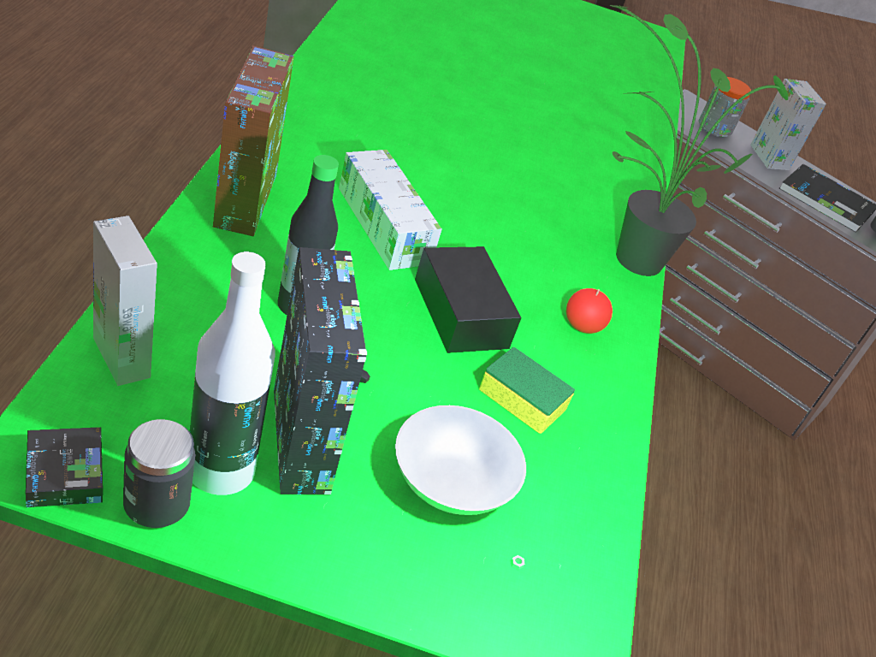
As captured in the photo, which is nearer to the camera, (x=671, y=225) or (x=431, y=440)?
(x=431, y=440)

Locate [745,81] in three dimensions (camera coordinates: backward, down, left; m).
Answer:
(-3.981, -0.989, -1.233)

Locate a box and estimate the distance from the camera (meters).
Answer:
(63, 467), 1.033 meters

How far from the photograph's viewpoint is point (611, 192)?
1.730 m

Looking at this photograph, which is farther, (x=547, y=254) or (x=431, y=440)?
(x=547, y=254)

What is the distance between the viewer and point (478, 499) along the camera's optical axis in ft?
3.796

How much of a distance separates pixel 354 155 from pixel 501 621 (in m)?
0.756

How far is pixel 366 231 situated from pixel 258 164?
0.212 meters

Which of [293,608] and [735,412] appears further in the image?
[735,412]

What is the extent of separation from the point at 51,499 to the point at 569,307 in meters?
0.731

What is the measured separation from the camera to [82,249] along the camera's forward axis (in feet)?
7.820

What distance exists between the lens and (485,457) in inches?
47.09

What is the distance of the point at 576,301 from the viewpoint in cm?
140.1

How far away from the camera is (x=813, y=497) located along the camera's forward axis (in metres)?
2.344

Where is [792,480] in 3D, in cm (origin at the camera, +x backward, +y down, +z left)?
(-236.9, 36.2, -84.6)

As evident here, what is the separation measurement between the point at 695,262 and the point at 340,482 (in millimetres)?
1547

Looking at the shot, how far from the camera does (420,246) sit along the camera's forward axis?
142.7cm

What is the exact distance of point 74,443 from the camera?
41.64 inches
